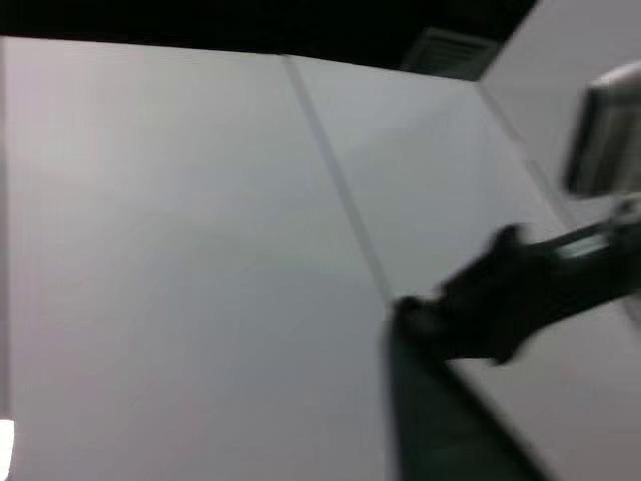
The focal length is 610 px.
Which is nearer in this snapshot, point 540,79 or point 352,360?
point 352,360

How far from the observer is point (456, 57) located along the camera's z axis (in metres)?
2.912

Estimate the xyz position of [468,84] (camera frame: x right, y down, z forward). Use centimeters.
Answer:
(27.0, -27.8, 107.3)

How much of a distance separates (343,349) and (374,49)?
7.630 feet

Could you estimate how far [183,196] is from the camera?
658 mm

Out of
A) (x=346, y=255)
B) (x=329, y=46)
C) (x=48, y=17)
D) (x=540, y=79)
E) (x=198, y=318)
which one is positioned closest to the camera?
(x=198, y=318)

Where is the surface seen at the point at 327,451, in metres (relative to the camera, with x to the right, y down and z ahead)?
(0.011, 0.181, 0.534)

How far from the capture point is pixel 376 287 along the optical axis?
0.673 metres

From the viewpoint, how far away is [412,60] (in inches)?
111.69

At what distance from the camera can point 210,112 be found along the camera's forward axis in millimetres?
763

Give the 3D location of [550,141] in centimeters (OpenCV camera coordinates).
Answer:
(35.9, -15.5, 93.4)

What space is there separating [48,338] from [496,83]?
82.9 centimetres

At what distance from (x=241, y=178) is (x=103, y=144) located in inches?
6.04

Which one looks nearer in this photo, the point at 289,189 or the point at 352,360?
the point at 352,360

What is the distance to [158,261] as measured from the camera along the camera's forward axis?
595 mm

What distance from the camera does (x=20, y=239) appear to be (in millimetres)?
562

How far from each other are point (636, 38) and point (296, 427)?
2.275ft

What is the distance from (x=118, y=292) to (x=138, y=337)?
0.050 metres

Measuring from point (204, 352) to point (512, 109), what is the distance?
69.8 cm

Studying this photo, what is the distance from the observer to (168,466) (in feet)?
1.582

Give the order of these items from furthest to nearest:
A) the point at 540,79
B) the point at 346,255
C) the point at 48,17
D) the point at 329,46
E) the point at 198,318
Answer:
the point at 329,46 → the point at 48,17 → the point at 540,79 → the point at 346,255 → the point at 198,318

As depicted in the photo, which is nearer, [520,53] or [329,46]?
[520,53]

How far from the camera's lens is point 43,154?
2.069 ft
